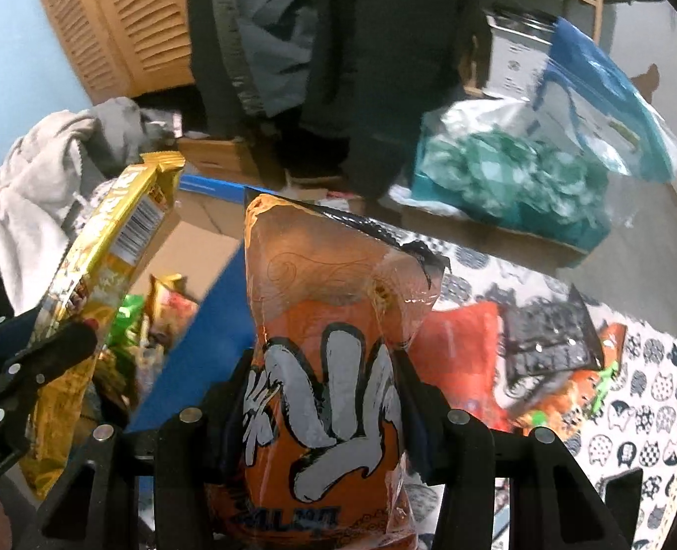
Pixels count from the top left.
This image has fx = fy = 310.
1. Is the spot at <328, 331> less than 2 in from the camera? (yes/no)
no
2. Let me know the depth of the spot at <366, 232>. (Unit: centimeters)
That's 10.6 cm.
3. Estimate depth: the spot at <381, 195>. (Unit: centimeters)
Around 46.8 cm.
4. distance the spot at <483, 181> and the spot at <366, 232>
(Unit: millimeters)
That's roughly 300 mm.
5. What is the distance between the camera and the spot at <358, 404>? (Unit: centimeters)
Somewhere near 7.6 cm.
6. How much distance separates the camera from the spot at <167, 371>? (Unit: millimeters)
I'd say 186 mm.
